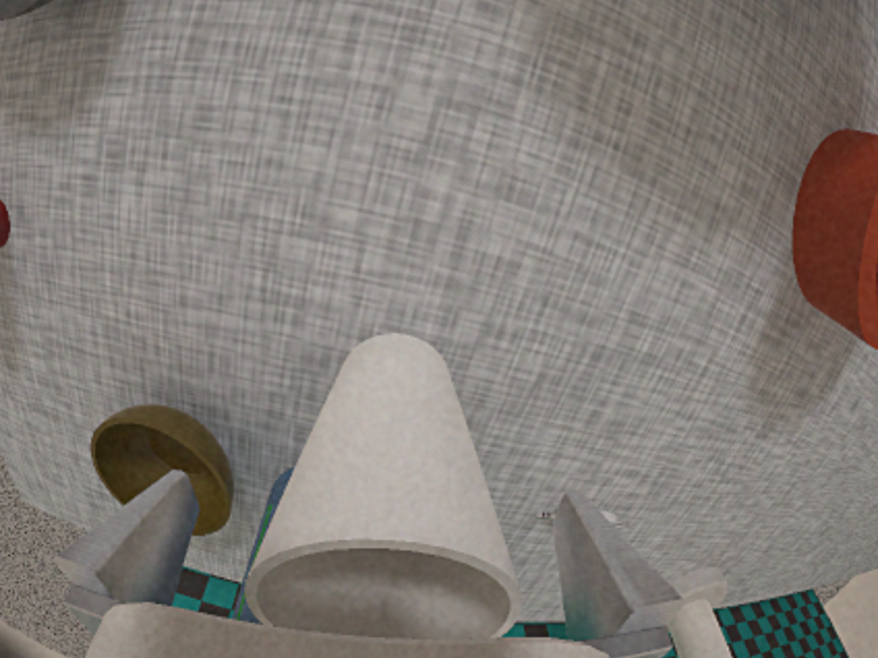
Going 0.07 metres along the direction the fingers point: short of the roll of tape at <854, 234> still? Write 1 for yes and 0 for no.
0

Q: how far are the fingertips from the cup? Answer in m.
0.027 metres

What direction, left or right, puts the gripper in line with the roll of tape?
Right

Whether the bowl at <156, 454> is to the gripper's right. Write 1 for yes and 0 for no.
0

